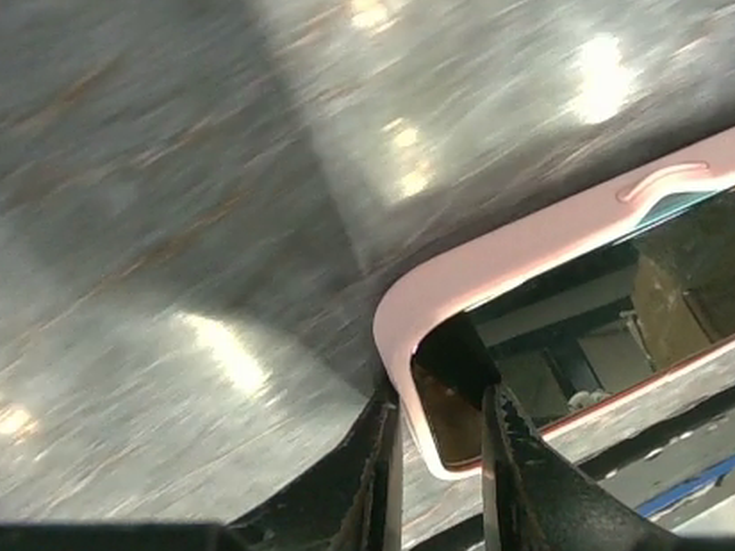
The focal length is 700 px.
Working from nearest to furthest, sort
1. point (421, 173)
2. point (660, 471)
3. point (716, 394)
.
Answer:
point (421, 173) < point (716, 394) < point (660, 471)

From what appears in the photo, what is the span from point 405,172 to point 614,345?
2.87 inches

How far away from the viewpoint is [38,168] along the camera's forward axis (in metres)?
0.087

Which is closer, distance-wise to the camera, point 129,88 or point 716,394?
point 129,88

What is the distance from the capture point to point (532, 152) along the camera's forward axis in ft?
0.374

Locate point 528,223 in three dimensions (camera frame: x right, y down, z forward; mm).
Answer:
(28, -9, 121)

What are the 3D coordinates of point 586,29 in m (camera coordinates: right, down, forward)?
(0.032, -0.036, 0.100)

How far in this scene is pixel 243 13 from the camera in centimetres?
8.2

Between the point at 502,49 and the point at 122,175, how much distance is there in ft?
0.174

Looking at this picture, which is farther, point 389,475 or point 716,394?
point 716,394

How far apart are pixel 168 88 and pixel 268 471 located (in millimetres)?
95

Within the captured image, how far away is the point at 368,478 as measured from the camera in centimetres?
9.1

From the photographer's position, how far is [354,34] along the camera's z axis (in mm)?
88

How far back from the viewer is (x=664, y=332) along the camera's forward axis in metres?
0.156

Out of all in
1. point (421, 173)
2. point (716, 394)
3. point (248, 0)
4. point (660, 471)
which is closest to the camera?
point (248, 0)

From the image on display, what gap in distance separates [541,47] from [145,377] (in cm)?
8.1

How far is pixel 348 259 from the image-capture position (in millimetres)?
116

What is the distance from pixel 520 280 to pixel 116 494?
3.44 inches

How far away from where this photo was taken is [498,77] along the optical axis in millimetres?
101

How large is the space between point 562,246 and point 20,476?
0.101 m

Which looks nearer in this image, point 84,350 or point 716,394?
point 84,350

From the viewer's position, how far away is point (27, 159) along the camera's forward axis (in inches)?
3.37

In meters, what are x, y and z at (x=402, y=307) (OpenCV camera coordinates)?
(0.006, 0.006, 0.120)
